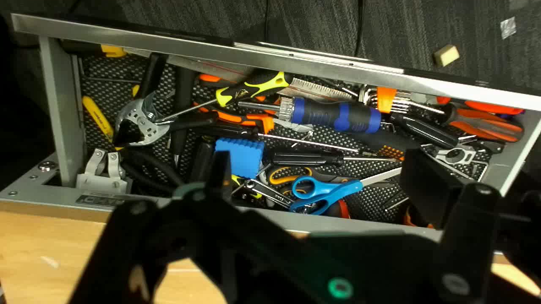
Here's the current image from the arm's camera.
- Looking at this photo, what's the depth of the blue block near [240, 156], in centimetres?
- 43.9 centimetres.
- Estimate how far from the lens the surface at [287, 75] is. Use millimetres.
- 402 millimetres.
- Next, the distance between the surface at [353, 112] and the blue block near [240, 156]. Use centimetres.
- 16.7 centimetres.
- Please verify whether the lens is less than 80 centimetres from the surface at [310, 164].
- Yep.
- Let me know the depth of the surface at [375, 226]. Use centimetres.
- 50.9 centimetres.
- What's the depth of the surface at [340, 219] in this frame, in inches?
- 19.6 inches.
